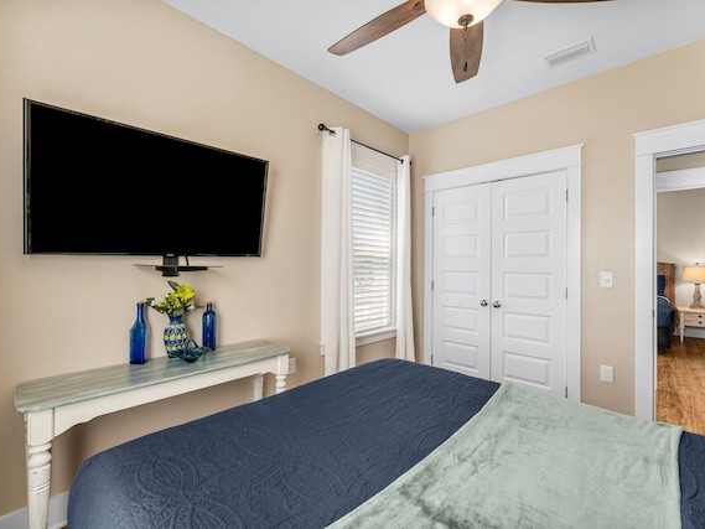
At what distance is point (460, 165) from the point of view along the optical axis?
11.3 feet

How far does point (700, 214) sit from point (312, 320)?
6983 millimetres

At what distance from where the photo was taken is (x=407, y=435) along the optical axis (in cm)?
121

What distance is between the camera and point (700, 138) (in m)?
2.27

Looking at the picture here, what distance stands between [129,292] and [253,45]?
179 cm

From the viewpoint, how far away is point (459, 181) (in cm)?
343

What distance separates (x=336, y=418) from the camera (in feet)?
4.41

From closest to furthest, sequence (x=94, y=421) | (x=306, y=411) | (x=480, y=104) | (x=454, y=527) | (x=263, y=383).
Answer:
(x=454, y=527) → (x=306, y=411) → (x=94, y=421) → (x=263, y=383) → (x=480, y=104)

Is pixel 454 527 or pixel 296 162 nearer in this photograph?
pixel 454 527

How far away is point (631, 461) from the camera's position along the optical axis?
1.04 m

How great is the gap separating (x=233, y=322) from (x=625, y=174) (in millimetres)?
2969

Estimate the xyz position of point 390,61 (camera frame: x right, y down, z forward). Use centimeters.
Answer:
(28, -147, 255)

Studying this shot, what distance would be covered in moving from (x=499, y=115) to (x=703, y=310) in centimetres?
544

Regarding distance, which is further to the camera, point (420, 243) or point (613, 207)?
point (420, 243)

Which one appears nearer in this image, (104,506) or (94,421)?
(104,506)

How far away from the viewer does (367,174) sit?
3.28 m

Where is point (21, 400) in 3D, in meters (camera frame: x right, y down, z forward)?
(-1.31, 0.54, 1.43)

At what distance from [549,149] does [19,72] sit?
133 inches

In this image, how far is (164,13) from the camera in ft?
6.75

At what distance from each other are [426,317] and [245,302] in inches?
77.5

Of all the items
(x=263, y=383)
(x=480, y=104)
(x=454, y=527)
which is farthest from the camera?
(x=480, y=104)

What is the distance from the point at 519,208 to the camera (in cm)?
304

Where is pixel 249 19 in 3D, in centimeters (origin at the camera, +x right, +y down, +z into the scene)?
(-62, -149, 217)
